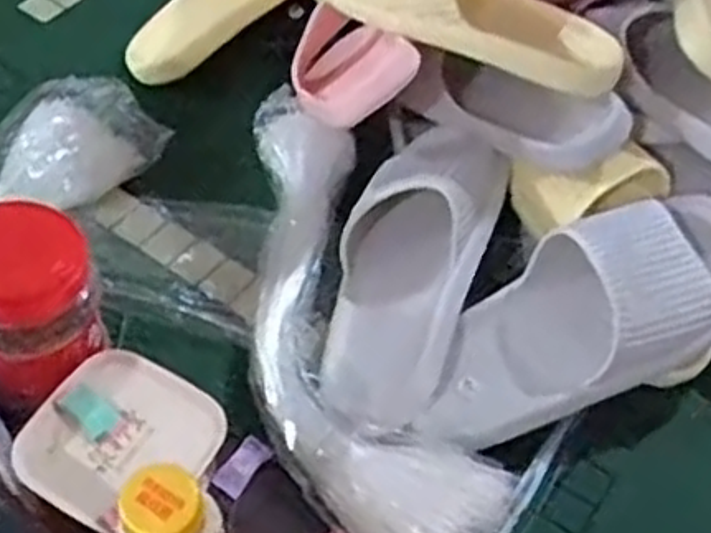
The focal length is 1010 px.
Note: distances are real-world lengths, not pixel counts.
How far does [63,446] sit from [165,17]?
1.462 ft

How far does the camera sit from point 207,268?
0.816m

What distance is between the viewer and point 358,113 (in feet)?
2.585

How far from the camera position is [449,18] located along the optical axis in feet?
2.384

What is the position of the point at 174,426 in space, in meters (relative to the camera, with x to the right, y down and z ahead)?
(-0.114, 0.101, 0.630)

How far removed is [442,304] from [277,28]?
350 millimetres

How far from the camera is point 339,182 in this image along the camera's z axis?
82.3cm

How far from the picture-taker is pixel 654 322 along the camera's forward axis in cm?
69.0

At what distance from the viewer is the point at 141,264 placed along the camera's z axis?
786 mm

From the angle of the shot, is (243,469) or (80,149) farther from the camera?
(80,149)

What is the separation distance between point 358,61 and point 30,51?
0.390 meters

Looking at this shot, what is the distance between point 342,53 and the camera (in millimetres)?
771

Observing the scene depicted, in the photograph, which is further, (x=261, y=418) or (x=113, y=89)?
(x=113, y=89)

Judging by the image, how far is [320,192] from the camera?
0.803 metres

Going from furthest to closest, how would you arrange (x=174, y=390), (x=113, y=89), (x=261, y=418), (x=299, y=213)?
1. (x=113, y=89)
2. (x=299, y=213)
3. (x=261, y=418)
4. (x=174, y=390)

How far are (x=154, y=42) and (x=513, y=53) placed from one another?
0.346 meters

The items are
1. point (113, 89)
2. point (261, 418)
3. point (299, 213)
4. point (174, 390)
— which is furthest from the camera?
point (113, 89)

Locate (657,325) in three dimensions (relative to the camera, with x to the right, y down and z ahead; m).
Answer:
(0.205, 0.041, 0.691)

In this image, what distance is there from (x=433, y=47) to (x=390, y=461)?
0.301 m

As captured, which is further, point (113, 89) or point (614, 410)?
point (113, 89)

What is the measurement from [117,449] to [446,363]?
23.7cm

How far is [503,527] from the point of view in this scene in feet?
2.133

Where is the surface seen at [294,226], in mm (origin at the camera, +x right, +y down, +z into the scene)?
(-47, -30, 779)
